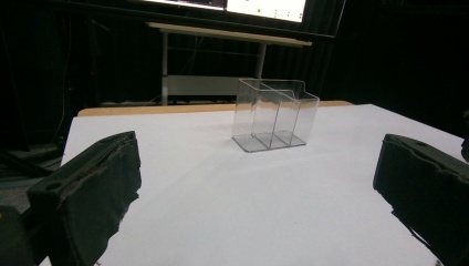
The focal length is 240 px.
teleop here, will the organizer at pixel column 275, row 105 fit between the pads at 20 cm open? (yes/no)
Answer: Yes.
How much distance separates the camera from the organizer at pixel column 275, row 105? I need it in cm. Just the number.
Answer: 36.4
